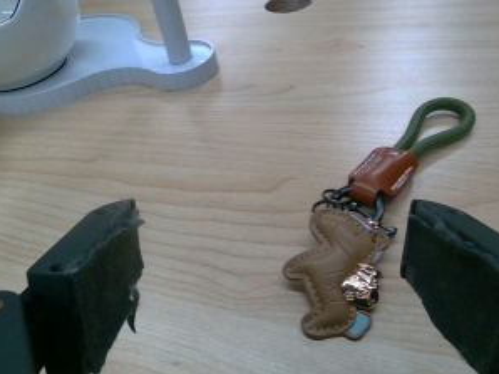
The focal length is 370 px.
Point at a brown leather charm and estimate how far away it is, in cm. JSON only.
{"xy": [352, 238], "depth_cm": 15.8}
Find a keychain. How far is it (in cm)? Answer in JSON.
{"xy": [335, 272], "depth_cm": 15.1}
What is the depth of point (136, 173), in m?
0.23
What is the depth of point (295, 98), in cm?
26.0
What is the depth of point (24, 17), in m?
0.26
